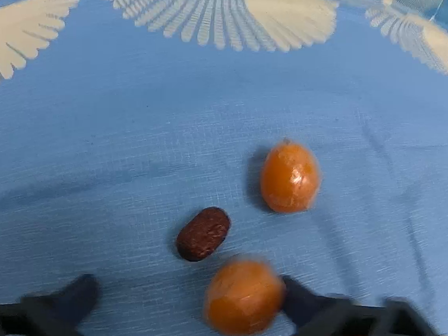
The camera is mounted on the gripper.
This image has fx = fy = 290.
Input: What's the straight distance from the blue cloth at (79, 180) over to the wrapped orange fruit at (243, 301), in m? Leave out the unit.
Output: 0.119
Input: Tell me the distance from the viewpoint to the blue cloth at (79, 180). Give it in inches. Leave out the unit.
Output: 6.8
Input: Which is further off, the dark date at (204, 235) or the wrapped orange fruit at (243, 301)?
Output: dark date
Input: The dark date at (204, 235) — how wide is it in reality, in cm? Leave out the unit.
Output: 2.0
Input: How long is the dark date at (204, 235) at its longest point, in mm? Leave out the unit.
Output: 33
